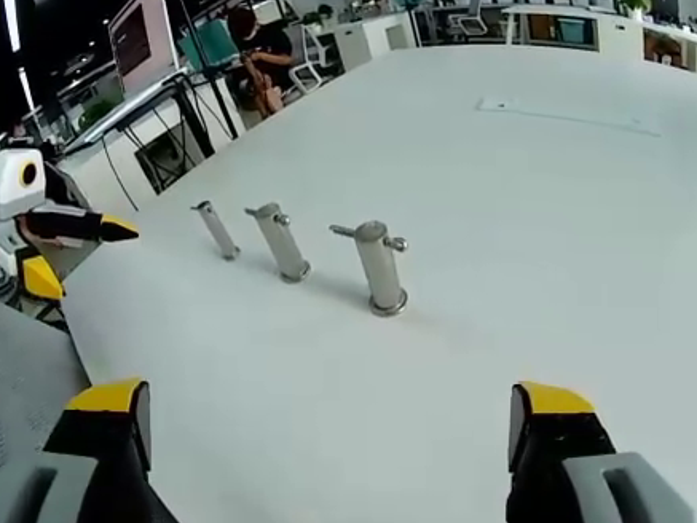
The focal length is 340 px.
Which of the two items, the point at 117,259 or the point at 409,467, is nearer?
the point at 409,467

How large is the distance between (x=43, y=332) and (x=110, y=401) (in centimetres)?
34.4

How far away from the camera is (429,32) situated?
12.716ft

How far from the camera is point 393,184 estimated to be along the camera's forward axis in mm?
346

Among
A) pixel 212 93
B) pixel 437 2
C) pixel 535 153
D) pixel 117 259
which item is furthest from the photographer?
pixel 437 2

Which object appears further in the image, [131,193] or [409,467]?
[131,193]

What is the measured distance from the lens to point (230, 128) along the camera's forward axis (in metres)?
1.806

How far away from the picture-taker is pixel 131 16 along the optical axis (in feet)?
1.684

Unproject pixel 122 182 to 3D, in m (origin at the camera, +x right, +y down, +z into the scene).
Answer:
(-1.279, -0.436, 1.568)

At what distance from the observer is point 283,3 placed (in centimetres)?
466.0

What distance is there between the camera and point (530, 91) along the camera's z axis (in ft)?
1.517

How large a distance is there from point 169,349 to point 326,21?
4.626m

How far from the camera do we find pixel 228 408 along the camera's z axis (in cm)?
19.6

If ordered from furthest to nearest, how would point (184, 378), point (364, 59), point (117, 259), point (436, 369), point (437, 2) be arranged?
point (437, 2)
point (364, 59)
point (117, 259)
point (184, 378)
point (436, 369)

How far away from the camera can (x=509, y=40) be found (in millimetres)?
2181

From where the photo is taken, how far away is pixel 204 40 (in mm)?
1437

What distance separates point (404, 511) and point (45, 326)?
0.417 m

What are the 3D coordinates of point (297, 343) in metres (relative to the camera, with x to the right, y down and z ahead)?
(-0.034, 0.057, 0.226)

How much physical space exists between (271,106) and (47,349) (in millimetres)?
2142

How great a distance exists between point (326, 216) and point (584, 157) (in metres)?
0.296

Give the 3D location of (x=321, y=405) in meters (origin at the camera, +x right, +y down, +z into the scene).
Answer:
(-0.014, 0.086, 0.188)

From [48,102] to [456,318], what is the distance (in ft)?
18.181

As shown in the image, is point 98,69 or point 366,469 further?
point 98,69
